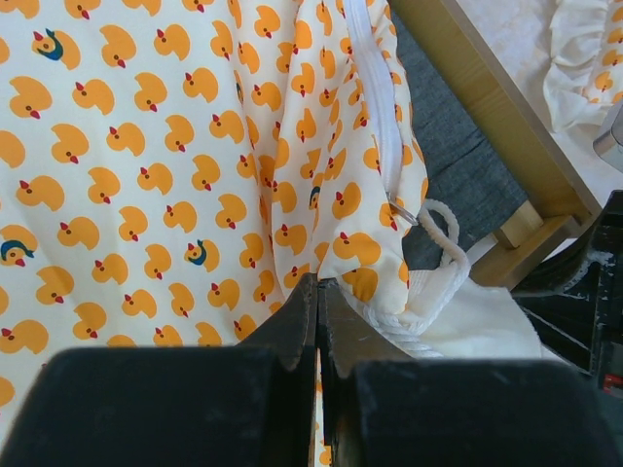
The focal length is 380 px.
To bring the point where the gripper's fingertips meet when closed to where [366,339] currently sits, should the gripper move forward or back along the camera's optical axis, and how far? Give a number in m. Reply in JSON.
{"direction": "back", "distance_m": 0.067}

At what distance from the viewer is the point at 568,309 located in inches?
8.59

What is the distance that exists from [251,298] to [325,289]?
0.318 ft

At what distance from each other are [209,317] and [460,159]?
0.191 meters

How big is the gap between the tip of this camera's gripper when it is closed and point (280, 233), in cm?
5.5

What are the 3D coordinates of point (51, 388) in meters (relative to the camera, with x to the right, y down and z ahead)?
(-0.023, 0.013, 0.032)

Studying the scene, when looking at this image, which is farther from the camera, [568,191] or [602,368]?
[568,191]

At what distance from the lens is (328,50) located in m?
0.216

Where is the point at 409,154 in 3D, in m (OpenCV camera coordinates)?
(0.037, -0.032, 0.152)

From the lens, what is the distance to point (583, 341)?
0.216 m

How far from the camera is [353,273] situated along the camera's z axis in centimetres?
13.2

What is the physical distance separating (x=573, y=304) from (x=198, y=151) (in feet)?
0.742

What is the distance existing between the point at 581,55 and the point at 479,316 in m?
0.330

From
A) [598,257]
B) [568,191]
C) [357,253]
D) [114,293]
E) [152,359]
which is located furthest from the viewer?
[568,191]

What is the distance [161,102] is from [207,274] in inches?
3.73

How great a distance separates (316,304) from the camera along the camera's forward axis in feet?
0.357

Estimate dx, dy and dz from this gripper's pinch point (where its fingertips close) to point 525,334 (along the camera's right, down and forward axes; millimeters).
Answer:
(85, 22, 6)

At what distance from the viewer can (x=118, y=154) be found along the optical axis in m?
0.196

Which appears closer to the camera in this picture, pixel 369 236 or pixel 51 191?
pixel 369 236

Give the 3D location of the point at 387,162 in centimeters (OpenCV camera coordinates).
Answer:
(2.8, -2.8, 14.8)

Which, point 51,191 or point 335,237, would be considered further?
point 51,191

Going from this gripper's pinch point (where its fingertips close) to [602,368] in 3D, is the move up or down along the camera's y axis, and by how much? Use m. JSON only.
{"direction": "down", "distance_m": 0.053}

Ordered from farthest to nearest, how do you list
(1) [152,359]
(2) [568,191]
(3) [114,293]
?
(2) [568,191] > (3) [114,293] > (1) [152,359]

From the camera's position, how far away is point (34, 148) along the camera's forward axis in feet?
0.615

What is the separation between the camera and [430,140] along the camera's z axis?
257 millimetres

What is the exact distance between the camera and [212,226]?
0.680ft

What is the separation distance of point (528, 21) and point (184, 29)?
13.32 inches
